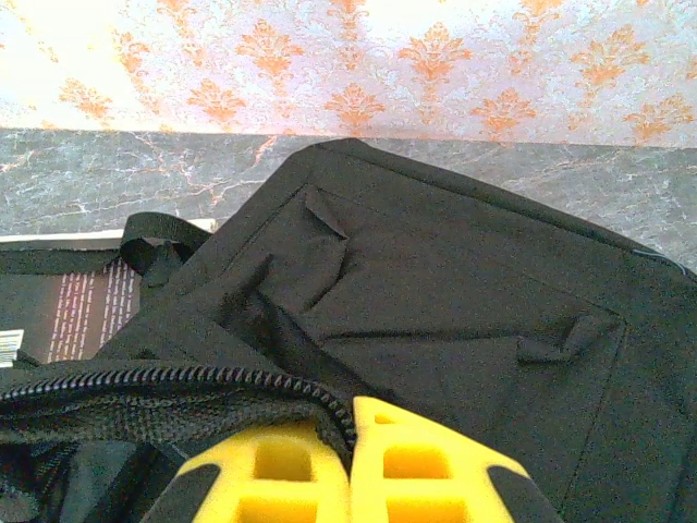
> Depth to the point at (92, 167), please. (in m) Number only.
0.450
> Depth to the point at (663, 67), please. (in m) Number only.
0.347
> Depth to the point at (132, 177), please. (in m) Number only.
0.442
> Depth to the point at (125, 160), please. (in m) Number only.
0.452
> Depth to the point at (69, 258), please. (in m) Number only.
0.382
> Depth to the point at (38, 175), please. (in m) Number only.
0.449
